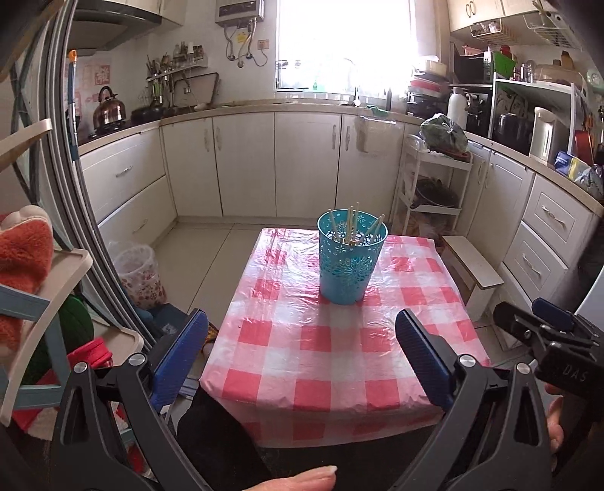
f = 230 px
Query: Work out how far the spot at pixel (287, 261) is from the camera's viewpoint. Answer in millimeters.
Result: approx. 574mm
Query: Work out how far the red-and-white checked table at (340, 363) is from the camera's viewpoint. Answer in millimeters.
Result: approx. 350mm
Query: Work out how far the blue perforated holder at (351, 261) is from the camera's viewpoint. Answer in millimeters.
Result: approx. 388mm
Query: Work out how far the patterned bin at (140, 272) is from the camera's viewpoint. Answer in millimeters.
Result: approx. 786mm
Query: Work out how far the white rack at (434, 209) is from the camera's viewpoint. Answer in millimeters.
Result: approx. 1119mm
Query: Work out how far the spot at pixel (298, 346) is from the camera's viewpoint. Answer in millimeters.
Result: approx. 380mm
